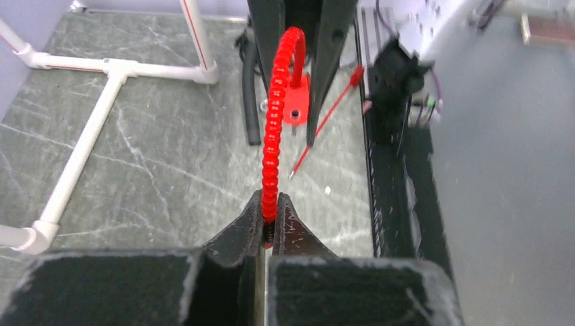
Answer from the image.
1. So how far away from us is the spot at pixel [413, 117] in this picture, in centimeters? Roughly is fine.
58cm
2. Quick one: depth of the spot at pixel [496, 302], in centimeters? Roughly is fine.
45cm
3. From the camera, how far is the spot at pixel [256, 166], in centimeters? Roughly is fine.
54cm
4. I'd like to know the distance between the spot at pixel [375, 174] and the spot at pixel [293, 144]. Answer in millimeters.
161mm
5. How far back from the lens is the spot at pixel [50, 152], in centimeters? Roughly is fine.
54cm
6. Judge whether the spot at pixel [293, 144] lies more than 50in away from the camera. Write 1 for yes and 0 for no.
0
